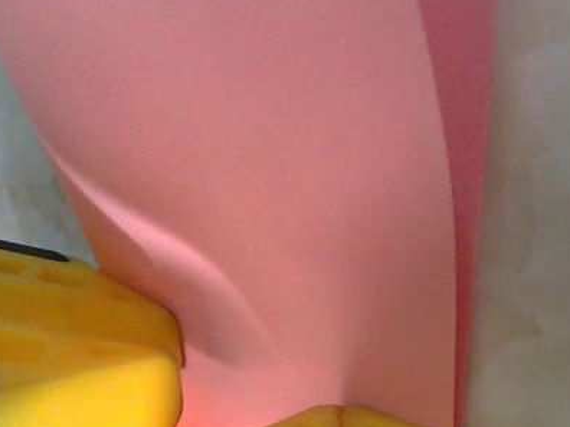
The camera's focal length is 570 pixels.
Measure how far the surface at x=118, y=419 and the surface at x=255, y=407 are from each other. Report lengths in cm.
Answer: 2.7
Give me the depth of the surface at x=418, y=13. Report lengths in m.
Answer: 0.069
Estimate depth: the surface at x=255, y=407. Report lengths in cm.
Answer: 11.3
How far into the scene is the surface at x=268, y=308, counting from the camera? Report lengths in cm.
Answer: 10.3
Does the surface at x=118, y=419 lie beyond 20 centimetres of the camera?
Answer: no
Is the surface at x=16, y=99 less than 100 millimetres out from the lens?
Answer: no
